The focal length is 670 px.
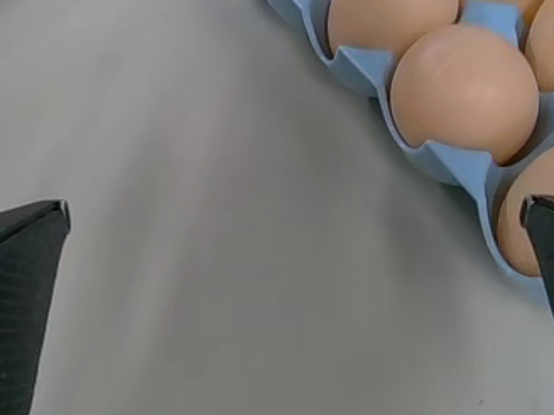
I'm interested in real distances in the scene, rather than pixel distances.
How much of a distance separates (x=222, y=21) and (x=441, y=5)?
79mm

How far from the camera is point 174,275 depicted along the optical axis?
0.155 m

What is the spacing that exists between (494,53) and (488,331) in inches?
2.38

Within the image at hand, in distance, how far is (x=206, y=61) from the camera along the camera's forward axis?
20.6 cm

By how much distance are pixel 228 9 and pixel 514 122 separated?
11.4cm

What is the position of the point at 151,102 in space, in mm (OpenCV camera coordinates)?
(-37, -31, 195)

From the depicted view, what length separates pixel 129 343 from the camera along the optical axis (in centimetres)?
14.6

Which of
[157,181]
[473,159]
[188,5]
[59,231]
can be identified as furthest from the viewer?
[188,5]

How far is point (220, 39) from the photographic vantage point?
213mm

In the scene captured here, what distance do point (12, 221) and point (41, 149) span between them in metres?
0.113

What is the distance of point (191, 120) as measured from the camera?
0.617ft

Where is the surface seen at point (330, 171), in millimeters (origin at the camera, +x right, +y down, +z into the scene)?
(14, -10, 176)

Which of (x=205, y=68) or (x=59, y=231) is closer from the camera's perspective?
(x=59, y=231)

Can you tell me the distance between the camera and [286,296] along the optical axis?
0.151 m

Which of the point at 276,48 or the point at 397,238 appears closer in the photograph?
the point at 397,238

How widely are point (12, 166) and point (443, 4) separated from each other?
0.126m

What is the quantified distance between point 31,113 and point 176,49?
4.9cm

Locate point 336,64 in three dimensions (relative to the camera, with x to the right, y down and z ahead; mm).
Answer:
(15, -38, 173)

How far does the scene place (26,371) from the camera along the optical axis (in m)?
0.082

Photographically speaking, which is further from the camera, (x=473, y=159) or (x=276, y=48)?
(x=276, y=48)

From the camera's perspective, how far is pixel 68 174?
18.1 cm

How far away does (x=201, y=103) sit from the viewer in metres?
0.193

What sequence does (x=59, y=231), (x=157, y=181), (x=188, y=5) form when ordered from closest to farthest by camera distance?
(x=59, y=231)
(x=157, y=181)
(x=188, y=5)
